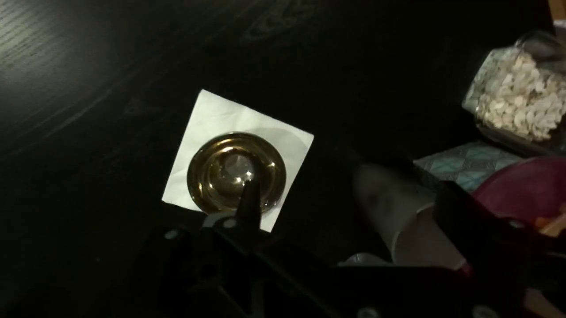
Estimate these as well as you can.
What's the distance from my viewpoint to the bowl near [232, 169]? About 43.2 centimeters
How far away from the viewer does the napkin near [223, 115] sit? About 43.0 centimeters
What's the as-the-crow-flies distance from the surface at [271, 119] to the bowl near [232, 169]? About 8.6 centimeters
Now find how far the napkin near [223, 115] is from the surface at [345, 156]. About 18.6 centimeters
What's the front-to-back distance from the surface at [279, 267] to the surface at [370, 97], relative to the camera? About 37.0 centimeters
